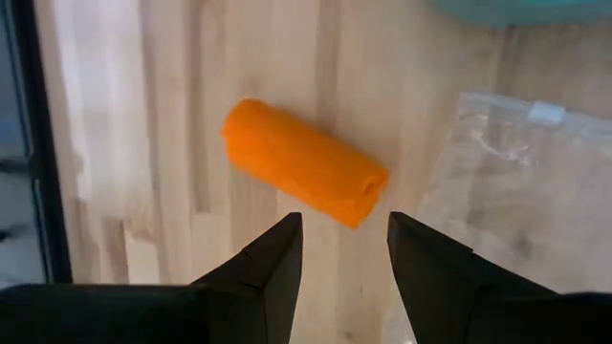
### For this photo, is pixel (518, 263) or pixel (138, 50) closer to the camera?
Pixel (518, 263)

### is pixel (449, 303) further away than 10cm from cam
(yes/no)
No

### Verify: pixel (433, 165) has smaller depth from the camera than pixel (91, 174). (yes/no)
Yes

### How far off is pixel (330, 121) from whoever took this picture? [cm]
Approximately 22.4cm

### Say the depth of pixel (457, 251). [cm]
Approximately 7.3cm

